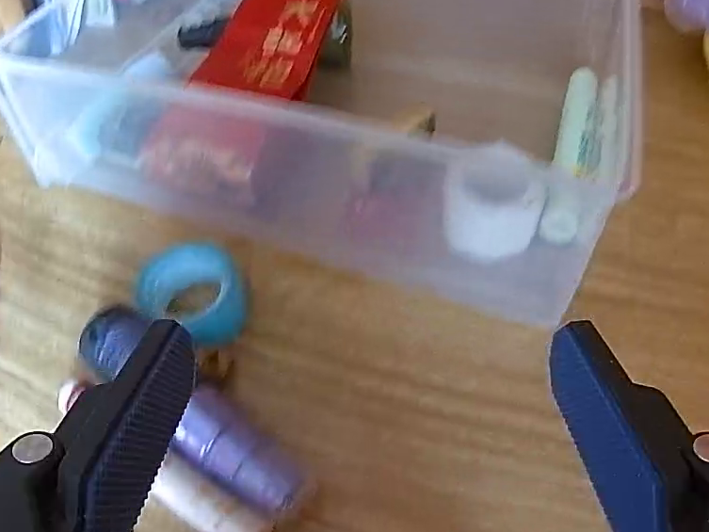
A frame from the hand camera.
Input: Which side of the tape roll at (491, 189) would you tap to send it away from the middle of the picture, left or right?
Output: left
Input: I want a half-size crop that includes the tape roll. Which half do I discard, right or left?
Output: left
